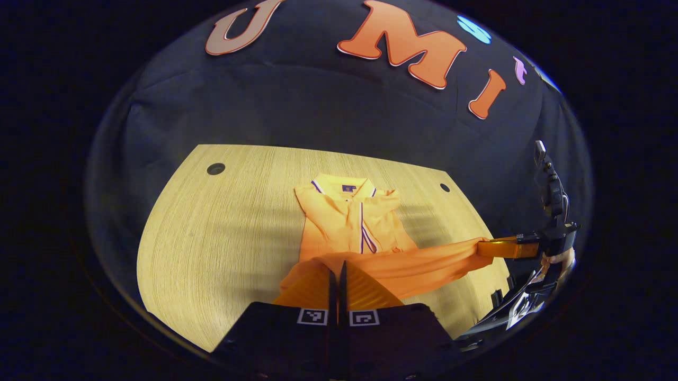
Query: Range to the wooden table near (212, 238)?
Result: Roughly 26.6 centimetres from the viewpoint.
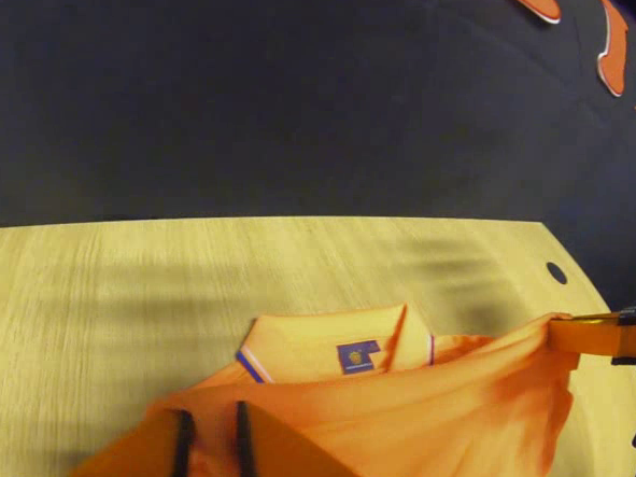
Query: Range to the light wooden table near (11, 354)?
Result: Roughly 18.0 centimetres from the viewpoint.
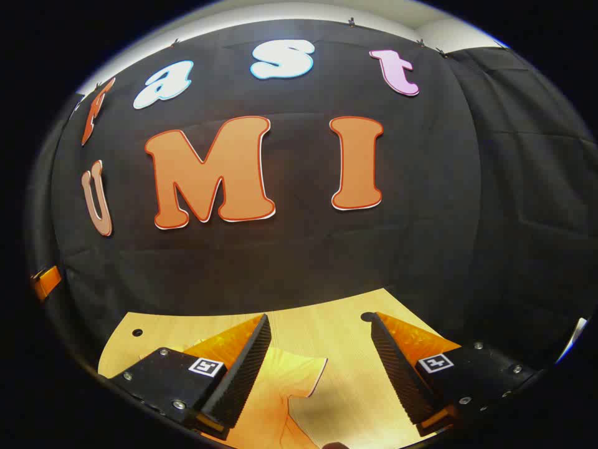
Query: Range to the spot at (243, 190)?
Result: Roughly 51.9 centimetres from the viewpoint.
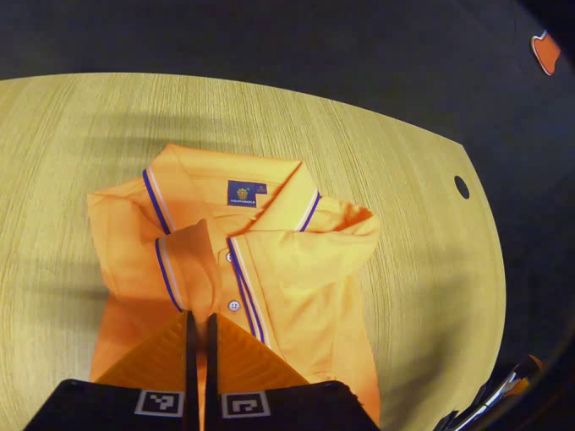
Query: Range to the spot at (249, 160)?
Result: Roughly 27.0 centimetres from the viewpoint.
